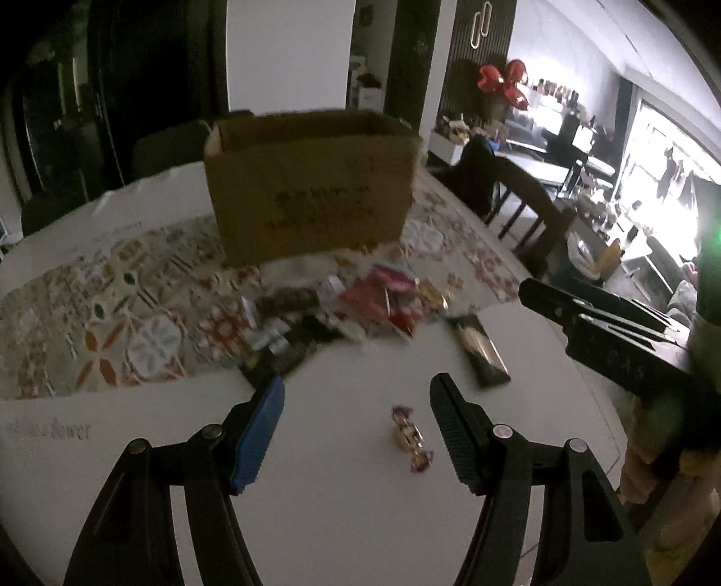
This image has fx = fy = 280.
> Verify: pixel [334, 290] has smaller depth from the camera than pixel [581, 294]. True or false?
False.
> Pixel [357, 149] — depth? I need it in feet. Digits only.
0.8
> Depth to pixel [403, 120], please. I need it in feet. Digits only.
8.3
